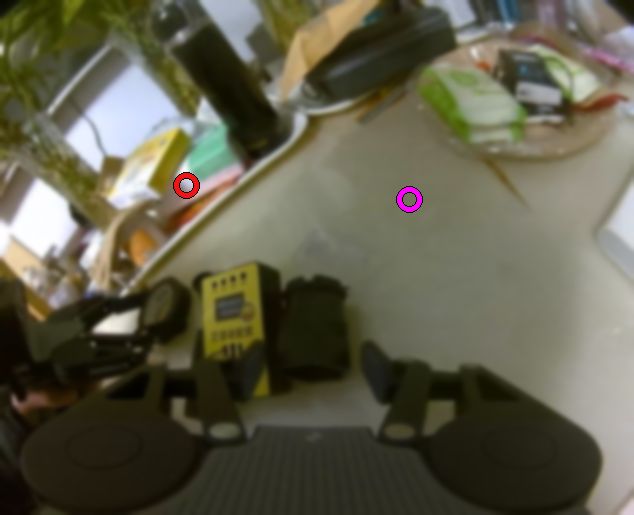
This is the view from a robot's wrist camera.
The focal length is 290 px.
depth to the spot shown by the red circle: 0.334 m
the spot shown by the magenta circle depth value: 0.224 m
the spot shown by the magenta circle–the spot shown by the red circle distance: 0.265 m
